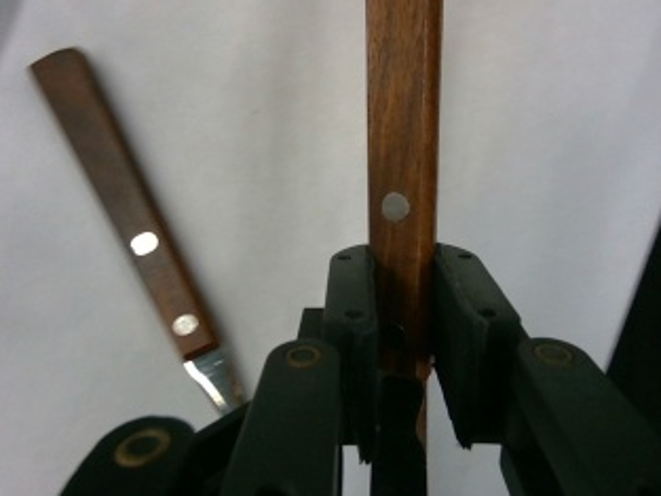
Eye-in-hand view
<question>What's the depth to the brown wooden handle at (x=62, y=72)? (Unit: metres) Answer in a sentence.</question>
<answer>The brown wooden handle at (x=62, y=72) is at a depth of 0.132 m.</answer>
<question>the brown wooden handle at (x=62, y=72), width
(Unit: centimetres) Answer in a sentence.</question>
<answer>The brown wooden handle at (x=62, y=72) is approximately 1.3 cm in width.</answer>
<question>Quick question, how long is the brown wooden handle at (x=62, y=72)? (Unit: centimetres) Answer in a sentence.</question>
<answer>A ruler laid along the brown wooden handle at (x=62, y=72) would read about 9.7 cm.</answer>
